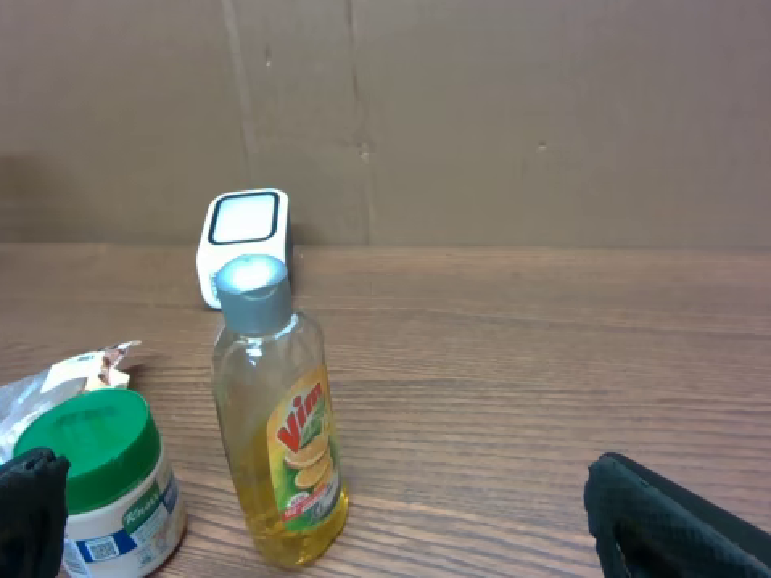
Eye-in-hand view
**Assuming the lens faces south, is the jar east or west of the bottle at pixel column 272, row 401?
A: east
B: west**
A: east

**To pan the camera from the bottle at pixel column 272, row 401 toward the jar, which way should it turn, right or left?
A: left
B: right**
A: left

